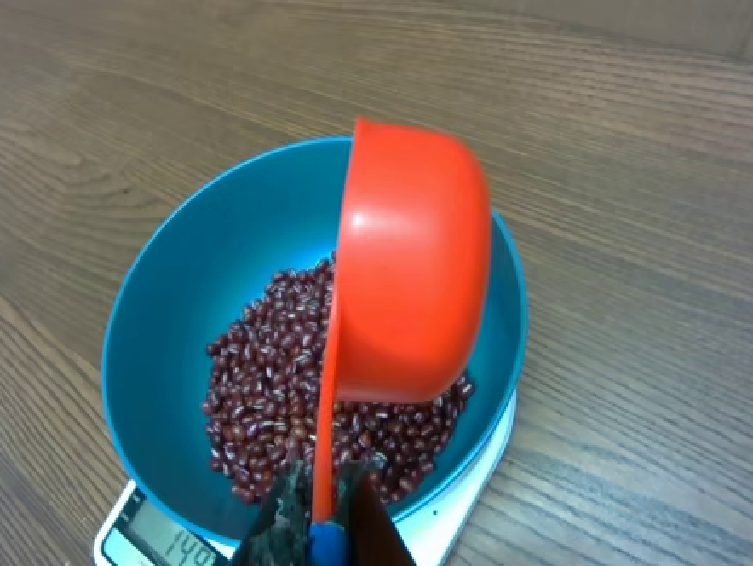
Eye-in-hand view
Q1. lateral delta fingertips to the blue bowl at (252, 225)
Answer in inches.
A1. left by 1.7 in

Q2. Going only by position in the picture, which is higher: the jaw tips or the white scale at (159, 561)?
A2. the jaw tips

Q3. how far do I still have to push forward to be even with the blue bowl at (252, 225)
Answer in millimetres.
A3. around 189 mm

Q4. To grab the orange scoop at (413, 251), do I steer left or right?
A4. right

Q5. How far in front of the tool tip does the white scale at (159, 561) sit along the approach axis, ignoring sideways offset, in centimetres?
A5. around 11.8 cm

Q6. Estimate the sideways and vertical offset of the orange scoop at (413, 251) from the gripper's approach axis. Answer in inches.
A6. right by 0.5 in and up by 1.6 in

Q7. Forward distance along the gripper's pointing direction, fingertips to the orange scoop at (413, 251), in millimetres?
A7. around 12 mm

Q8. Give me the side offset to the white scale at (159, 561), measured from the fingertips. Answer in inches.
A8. left by 3.4 in

